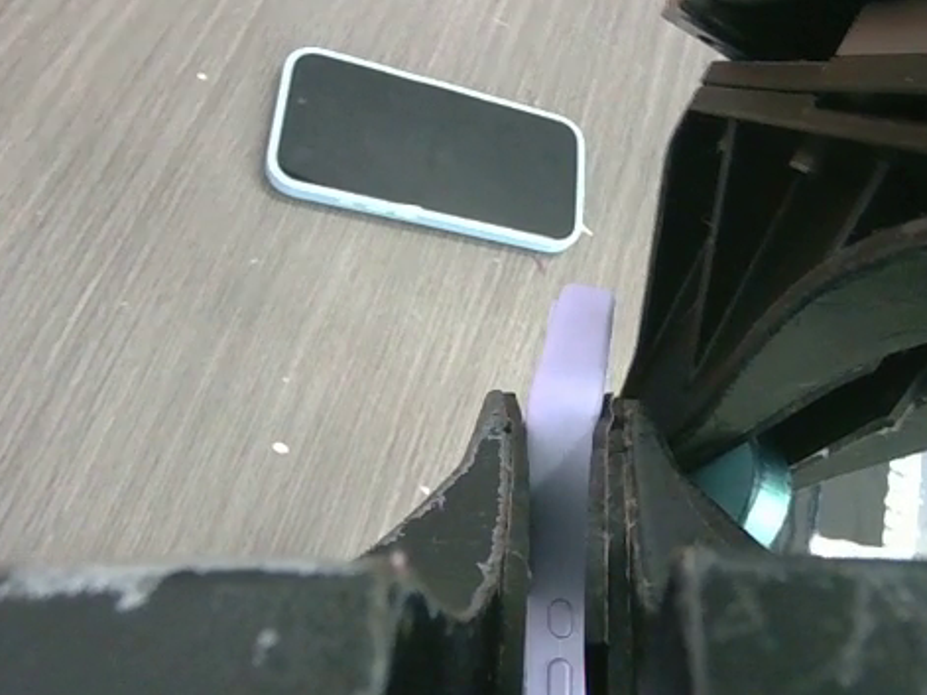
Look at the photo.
the phone at (402,148) length: 5.9 inches
